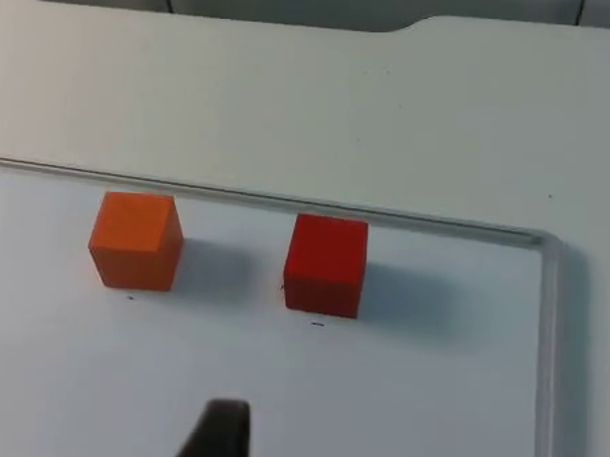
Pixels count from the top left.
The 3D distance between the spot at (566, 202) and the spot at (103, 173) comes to 35.8 cm.
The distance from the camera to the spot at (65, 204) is 63.9 cm.
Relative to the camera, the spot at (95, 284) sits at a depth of 59.4 cm.
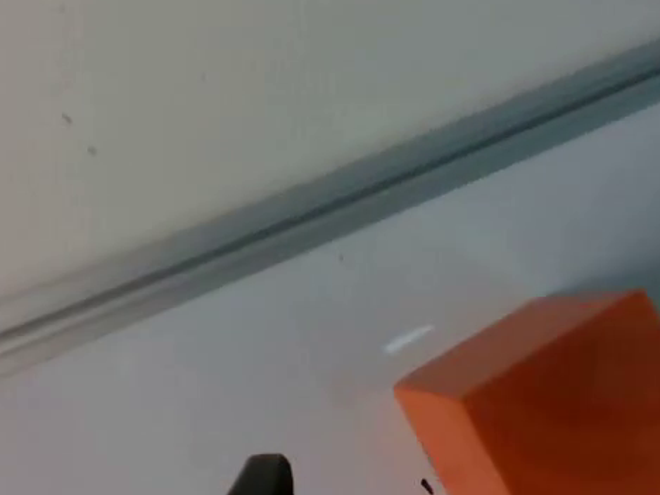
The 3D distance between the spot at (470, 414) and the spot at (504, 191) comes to 8.4 cm.
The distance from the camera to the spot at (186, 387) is 21.7 cm.
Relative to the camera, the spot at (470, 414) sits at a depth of 17.6 cm.
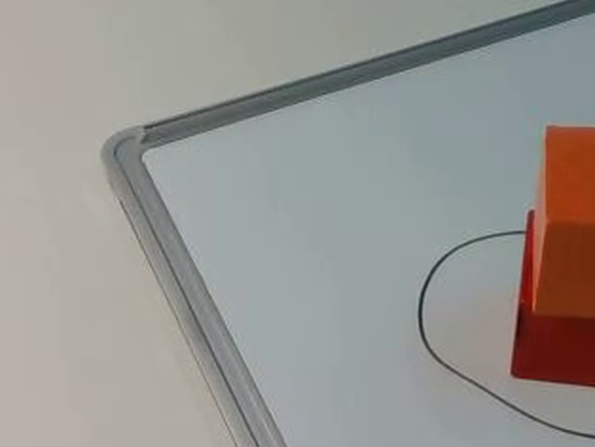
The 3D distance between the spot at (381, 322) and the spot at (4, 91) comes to 26.3 cm.
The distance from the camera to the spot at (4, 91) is 64.1 cm.
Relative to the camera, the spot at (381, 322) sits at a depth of 49.6 cm.
